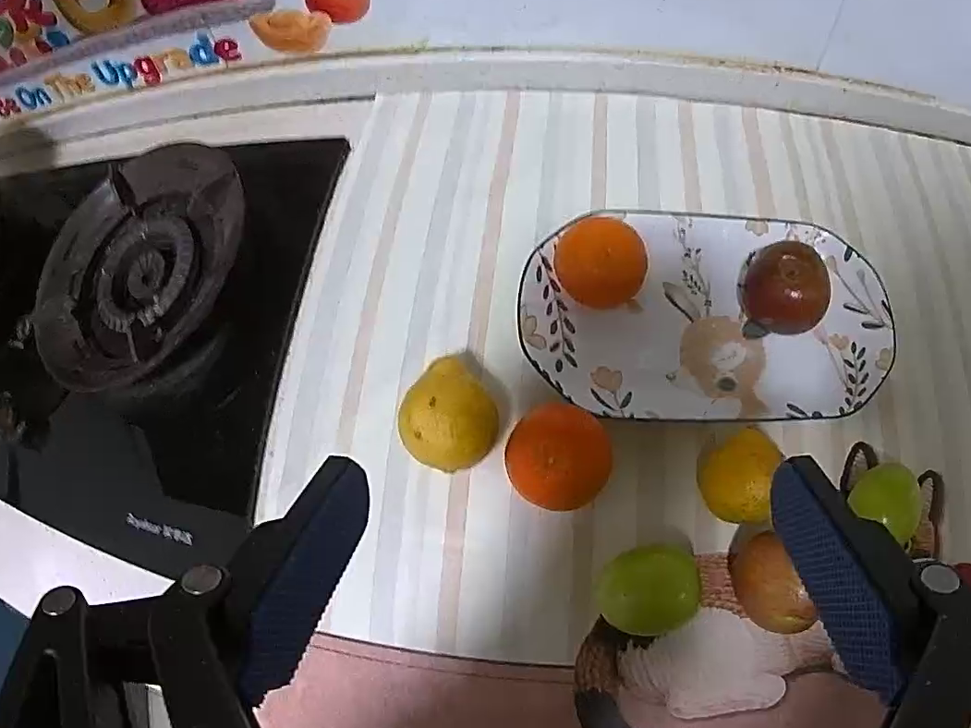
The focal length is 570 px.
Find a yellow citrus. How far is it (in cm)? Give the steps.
Position in the image: (447, 427)
Endpoints: (416, 379), (489, 453)
Size in pixels = √((489 − 416)² + (453 − 379)²) = 104 px
Actual size ≈ 6.1 cm
Depth = focal length × actual size / size in pixels = 570 × 6.1 / 104 = 33.4 cm
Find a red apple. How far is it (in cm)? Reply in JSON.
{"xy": [784, 287], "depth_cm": 35.1}
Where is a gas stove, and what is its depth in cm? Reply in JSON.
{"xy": [129, 267], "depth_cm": 39.9}
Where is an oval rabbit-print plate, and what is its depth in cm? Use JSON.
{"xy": [857, 387], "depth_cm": 36.1}
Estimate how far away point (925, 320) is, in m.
0.408
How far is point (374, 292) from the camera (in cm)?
41.4
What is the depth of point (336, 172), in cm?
46.6
